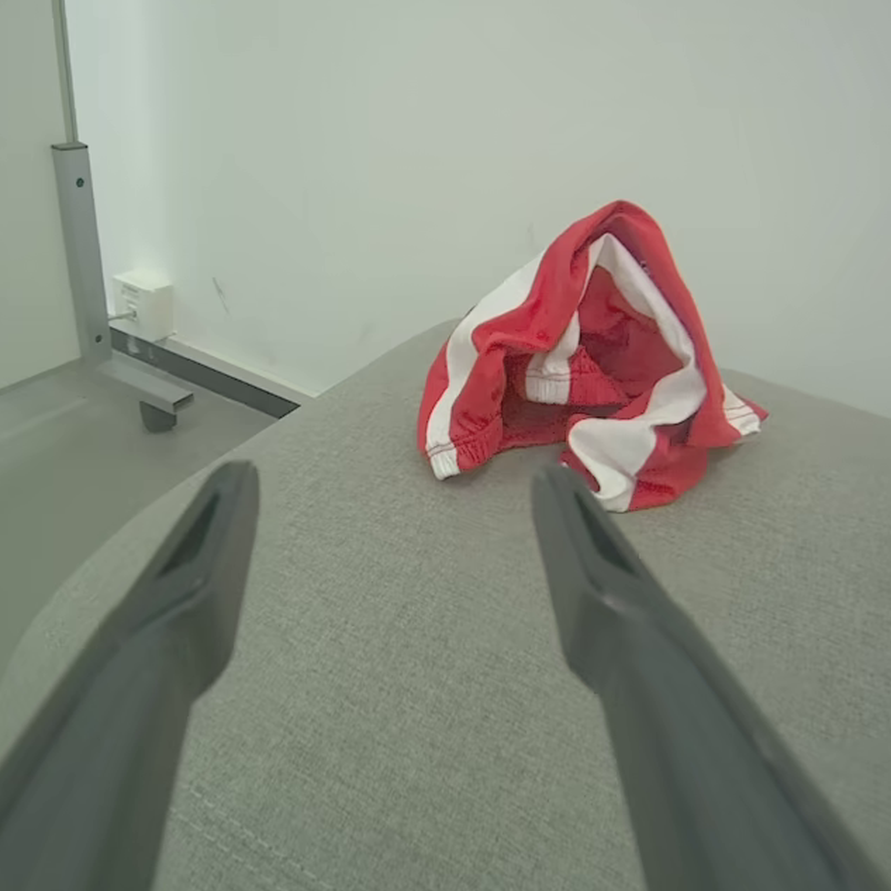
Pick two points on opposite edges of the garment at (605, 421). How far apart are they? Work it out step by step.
Actual size ≈ 13.8 cm
Endpoints: (496, 289), (671, 501)
Size in pixels = √((671 - 496)² + (501 - 289)²) = 275 px
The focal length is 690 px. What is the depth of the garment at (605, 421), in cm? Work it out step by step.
Distance = focal length · actual size / size in pixels = 690 · 13.8 / 275 = 34.6 cm
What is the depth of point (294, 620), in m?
0.281
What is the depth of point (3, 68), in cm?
75.1
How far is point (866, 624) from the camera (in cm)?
28.0
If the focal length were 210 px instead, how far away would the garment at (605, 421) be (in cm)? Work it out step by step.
Distance = focal length · actual size / size in pixels = 210 · 13.8 / 275 = 10.5 cm
